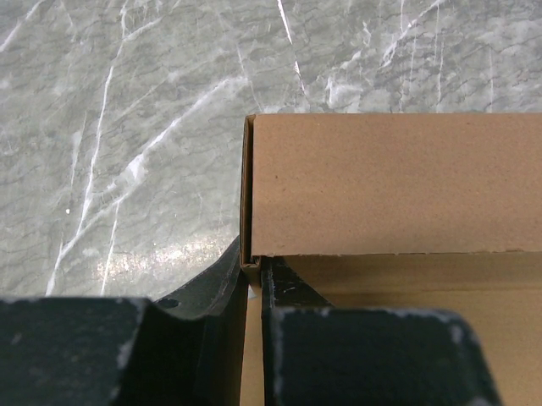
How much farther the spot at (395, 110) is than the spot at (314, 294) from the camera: 12.8 cm.
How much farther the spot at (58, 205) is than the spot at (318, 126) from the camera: 8.8 cm.
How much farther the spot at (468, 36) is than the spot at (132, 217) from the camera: 3.0 cm.
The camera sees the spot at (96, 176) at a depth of 20.1 cm.
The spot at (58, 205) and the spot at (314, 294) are 18.0 cm apart.
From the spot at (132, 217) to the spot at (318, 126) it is 13.4 cm.
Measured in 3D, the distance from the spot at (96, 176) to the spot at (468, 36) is 26.2 cm.
